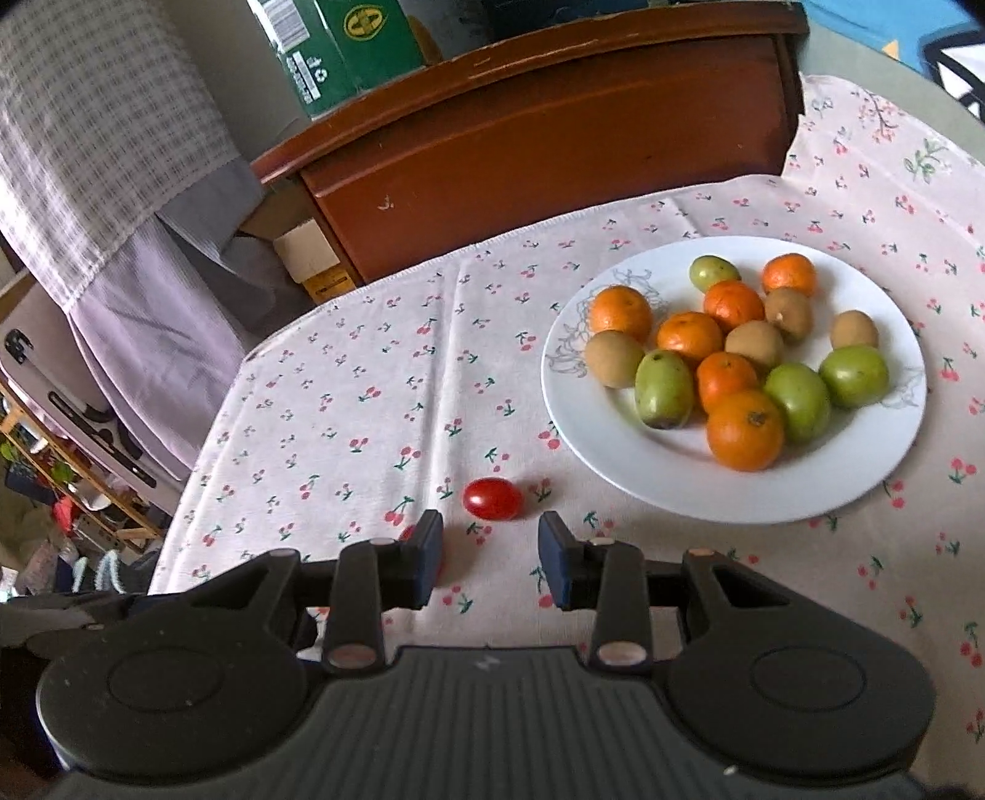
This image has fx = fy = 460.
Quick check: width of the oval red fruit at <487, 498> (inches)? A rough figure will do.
About 1 in
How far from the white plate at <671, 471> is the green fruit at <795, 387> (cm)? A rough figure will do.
About 6 cm
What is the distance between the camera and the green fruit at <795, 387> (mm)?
About 148 mm
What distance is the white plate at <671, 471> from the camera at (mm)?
About 170 mm
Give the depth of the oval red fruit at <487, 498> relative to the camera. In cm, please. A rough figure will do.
About 19 cm
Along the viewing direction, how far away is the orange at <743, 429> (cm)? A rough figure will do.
About 15 cm
